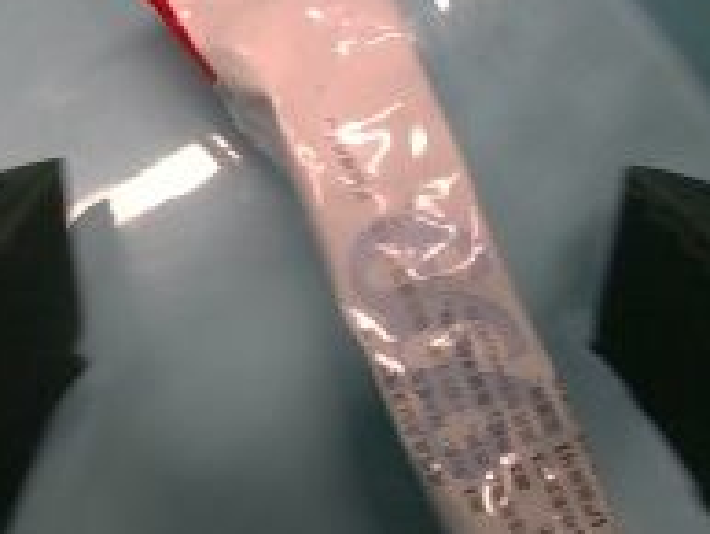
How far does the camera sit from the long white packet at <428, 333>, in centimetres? 9.3 cm.
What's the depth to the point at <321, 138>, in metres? 0.094 m.
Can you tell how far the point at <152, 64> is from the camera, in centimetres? 11.1 cm.
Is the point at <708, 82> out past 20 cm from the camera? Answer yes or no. No.
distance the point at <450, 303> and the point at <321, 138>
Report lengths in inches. 1.0 in.
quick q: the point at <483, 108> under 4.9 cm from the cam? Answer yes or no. No.
